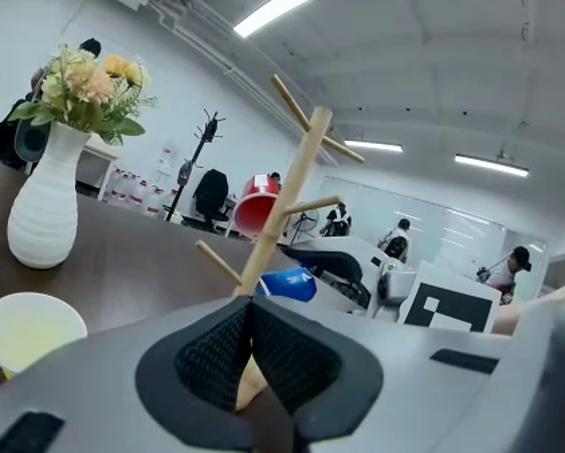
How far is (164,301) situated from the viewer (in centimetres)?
28.6

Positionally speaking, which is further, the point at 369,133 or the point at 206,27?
the point at 369,133

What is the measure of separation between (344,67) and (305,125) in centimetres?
362.0

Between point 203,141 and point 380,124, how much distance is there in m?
3.575

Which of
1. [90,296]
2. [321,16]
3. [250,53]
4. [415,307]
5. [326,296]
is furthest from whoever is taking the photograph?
[250,53]

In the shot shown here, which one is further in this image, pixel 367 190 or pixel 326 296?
pixel 367 190

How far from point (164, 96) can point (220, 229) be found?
2.565 m

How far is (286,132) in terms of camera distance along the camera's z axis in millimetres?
4259

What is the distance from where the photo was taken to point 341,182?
504.8 centimetres

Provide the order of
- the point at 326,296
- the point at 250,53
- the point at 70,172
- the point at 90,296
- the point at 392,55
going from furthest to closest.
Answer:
the point at 250,53 > the point at 392,55 > the point at 326,296 > the point at 90,296 > the point at 70,172

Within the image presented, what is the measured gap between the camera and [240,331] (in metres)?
0.095

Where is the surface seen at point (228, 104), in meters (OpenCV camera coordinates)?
(-0.901, -2.163, 3.096)

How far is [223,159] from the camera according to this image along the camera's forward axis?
11.192 feet

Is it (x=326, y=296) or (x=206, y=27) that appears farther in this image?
(x=206, y=27)

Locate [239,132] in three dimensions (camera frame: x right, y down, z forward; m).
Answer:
(-0.768, -1.751, 3.455)

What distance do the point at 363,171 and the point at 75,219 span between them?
524.9 centimetres

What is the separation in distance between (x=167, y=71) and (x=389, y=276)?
3594mm

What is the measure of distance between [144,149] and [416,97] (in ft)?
15.002

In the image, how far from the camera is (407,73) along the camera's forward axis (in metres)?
2.448

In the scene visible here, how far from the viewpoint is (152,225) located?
0.548m

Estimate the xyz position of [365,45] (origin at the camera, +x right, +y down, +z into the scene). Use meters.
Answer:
(1.356, -2.572, 2.250)

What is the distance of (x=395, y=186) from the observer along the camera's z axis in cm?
425.7

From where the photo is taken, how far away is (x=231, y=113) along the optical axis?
126.18 inches
